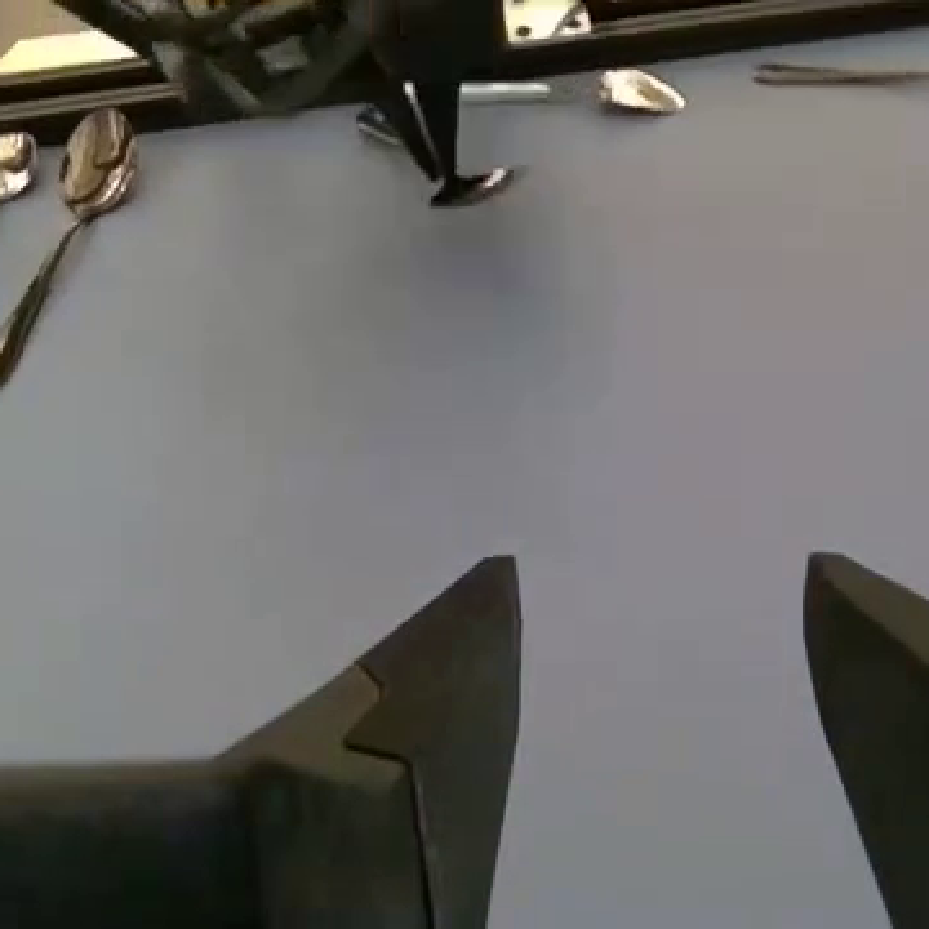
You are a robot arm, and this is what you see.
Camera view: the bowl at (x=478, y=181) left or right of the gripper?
left
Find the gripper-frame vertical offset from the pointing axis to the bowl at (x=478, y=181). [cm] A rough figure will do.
4 up
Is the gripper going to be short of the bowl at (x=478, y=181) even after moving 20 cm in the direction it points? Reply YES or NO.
YES
